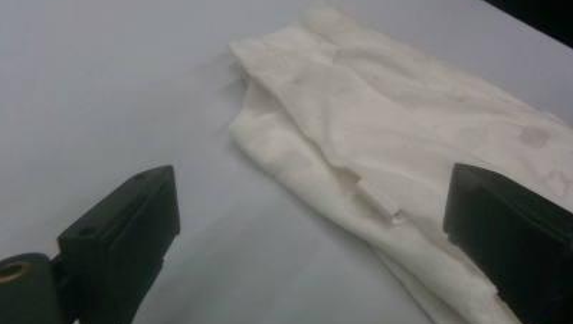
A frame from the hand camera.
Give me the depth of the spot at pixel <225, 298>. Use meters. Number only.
0.117
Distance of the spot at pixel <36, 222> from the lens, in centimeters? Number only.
11.6
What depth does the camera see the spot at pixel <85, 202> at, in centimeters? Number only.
12.5
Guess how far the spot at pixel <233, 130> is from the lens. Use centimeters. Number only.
15.6
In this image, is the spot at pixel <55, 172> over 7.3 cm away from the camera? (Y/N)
Y
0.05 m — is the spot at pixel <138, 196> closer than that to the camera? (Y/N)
N
